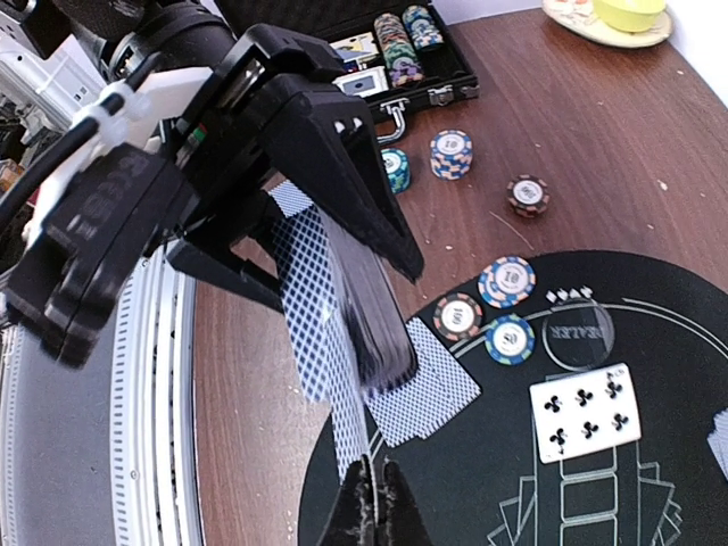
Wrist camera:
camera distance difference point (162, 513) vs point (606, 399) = 2.6 in
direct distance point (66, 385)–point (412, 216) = 21.4 in
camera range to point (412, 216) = 14.8 in
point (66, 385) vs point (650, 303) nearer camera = point (650, 303)
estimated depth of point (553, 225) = 12.9 in
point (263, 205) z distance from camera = 6.0 in
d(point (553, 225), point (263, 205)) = 10.9 in
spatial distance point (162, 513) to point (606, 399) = 17.7 in
